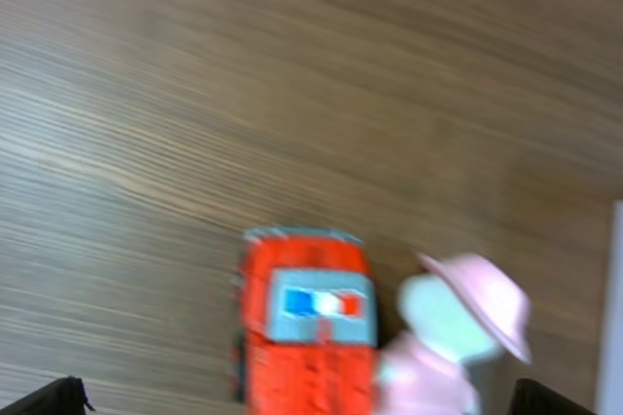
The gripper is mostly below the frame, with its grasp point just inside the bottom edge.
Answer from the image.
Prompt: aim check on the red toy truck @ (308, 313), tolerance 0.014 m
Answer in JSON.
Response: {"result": false}

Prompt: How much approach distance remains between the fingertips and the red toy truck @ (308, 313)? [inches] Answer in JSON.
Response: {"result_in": 2.7}

